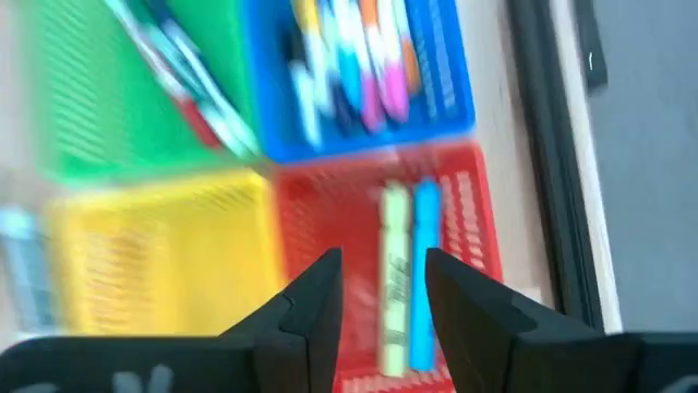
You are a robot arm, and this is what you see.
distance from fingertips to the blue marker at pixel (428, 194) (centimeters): 12.0
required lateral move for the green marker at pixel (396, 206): right
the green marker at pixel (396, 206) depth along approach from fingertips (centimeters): 11.1
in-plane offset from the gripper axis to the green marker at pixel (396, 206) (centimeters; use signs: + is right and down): 1.8, 2.7
